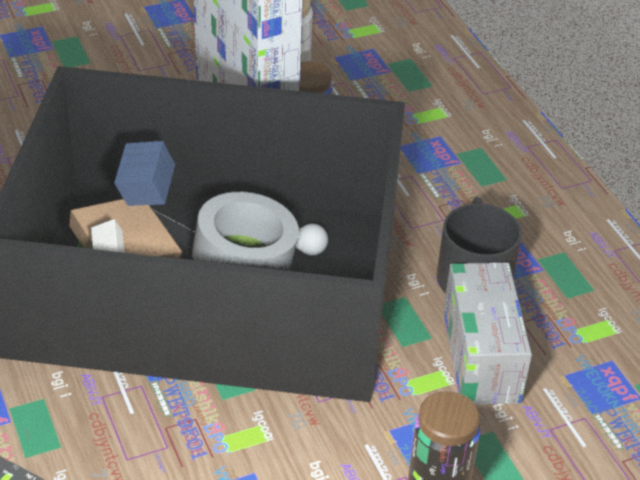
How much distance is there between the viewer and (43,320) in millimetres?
1392

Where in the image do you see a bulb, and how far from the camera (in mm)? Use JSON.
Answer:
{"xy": [312, 239], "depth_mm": 1547}

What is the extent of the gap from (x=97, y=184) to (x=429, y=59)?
0.514m

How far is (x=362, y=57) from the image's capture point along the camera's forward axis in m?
1.872

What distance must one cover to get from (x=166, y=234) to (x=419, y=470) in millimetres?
392

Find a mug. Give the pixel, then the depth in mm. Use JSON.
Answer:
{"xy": [478, 237], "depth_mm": 1570}

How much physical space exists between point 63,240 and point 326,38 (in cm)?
53.3

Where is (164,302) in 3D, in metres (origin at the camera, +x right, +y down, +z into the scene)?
(-0.156, 0.063, 1.351)

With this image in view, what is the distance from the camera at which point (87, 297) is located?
53.54 inches

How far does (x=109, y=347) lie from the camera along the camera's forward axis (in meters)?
1.408

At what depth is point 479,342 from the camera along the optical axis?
54.24 inches

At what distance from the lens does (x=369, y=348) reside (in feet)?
4.460

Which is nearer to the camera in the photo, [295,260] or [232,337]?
[232,337]

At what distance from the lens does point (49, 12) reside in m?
1.925

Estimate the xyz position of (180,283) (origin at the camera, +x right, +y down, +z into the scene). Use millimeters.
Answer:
(-138, 43, 1330)

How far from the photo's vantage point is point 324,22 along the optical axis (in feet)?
6.338

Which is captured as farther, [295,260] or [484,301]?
[295,260]

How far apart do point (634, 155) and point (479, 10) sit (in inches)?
23.29

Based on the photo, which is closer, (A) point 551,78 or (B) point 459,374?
(B) point 459,374
